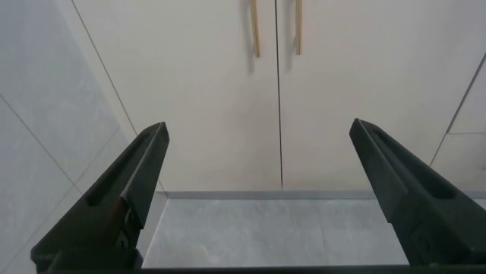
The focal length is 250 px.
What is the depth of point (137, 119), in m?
0.67
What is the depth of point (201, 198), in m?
0.95
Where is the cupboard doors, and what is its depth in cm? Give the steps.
Pixel: (342, 99)
Edges: (280, 95), (464, 95)
Span in pixels = 464 - 280 = 184 px
Physical span ≈ 42.3 cm
Depth = focal length * physical span / span in pixels = 250 * 42.3 / 184 = 57.5 cm
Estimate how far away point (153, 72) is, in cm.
57.4
